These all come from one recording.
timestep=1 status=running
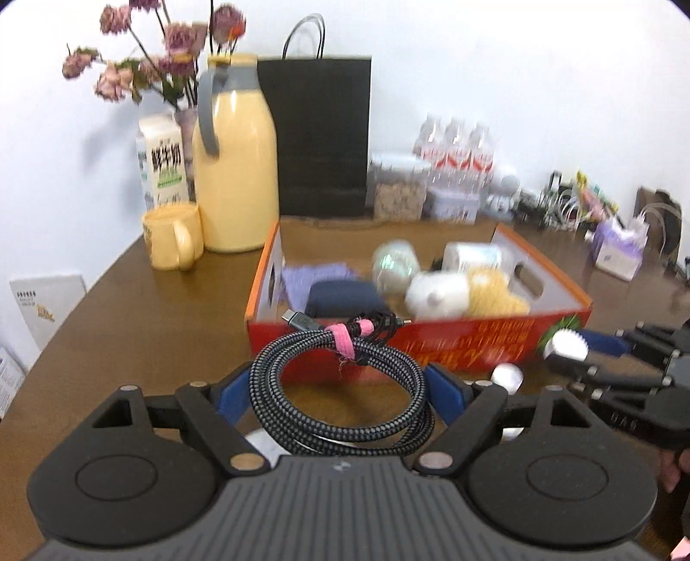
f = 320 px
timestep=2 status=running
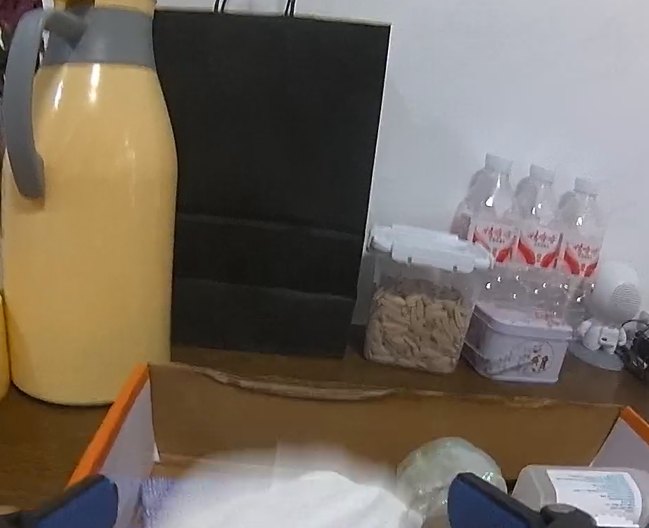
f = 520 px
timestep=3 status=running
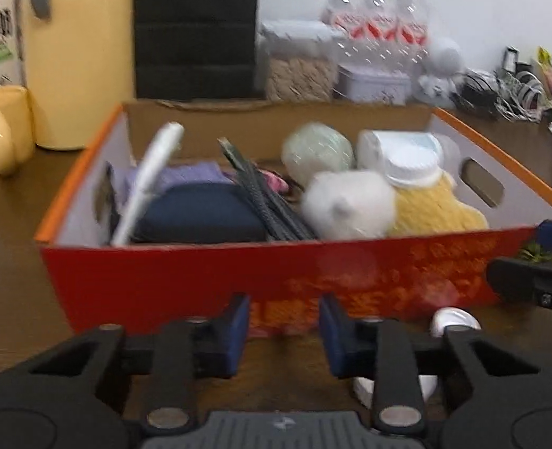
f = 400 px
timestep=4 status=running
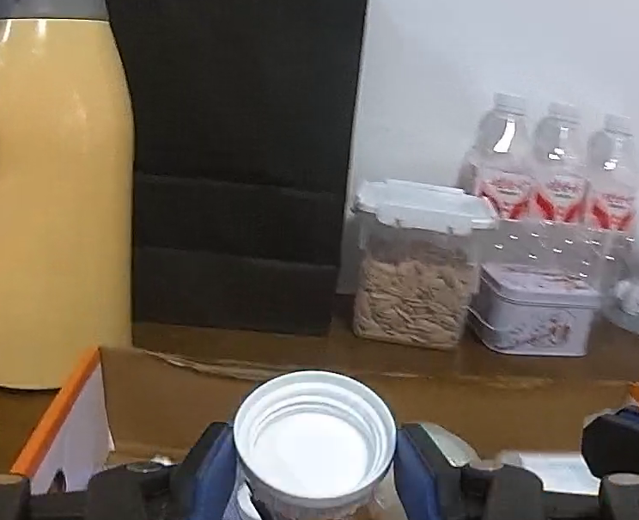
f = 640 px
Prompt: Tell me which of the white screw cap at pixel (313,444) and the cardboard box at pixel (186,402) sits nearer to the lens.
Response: Out of the white screw cap at pixel (313,444) and the cardboard box at pixel (186,402), closest to the camera is the white screw cap.

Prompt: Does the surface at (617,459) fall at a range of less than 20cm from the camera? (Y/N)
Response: Y

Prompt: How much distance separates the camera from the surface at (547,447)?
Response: From the viewpoint of this photo, the surface at (547,447) is 36.7cm away.

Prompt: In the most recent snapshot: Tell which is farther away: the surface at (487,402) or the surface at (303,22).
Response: In terms of distance to the camera, between the surface at (487,402) and the surface at (303,22) the larger belongs to the surface at (303,22).

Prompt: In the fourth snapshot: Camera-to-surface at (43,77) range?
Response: The surface at (43,77) is at a depth of 36.0cm.

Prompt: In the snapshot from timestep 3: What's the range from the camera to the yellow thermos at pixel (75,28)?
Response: Seen from the camera, the yellow thermos at pixel (75,28) lies at a depth of 34.2cm.

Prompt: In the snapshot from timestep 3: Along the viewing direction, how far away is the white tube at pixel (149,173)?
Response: The white tube at pixel (149,173) sits 21.4cm from the camera.

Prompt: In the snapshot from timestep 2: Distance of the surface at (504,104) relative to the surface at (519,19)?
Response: Taking depth into account, the surface at (519,19) and the surface at (504,104) are 11.4cm apart.

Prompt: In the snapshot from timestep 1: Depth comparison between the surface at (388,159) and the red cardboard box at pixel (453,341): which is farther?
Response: Between the surface at (388,159) and the red cardboard box at pixel (453,341), the one lying at greater depth is the surface at (388,159).

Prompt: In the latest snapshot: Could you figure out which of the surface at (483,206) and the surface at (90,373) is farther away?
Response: Depth comparison of the surface at (483,206) and the surface at (90,373): the farther is the surface at (483,206).

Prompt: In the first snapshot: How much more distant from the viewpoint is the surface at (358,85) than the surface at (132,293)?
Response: The extra depth of the surface at (358,85) over the surface at (132,293) is 12.1cm.

